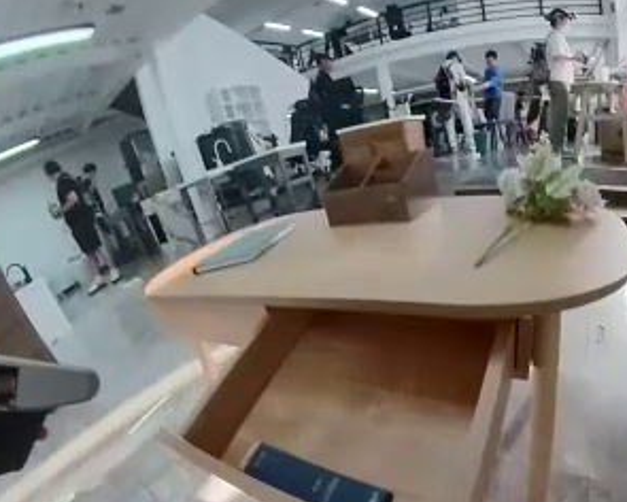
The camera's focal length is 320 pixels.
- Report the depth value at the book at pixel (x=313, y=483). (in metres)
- About 0.26 metres.
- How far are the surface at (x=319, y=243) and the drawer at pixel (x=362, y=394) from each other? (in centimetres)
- About 31 centimetres.
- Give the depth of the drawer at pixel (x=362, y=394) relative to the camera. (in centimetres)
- About 35 centimetres.
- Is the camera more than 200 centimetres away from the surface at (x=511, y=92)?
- Yes.
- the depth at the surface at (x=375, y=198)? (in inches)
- About 24 inches.
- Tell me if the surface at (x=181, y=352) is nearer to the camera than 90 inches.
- Yes.
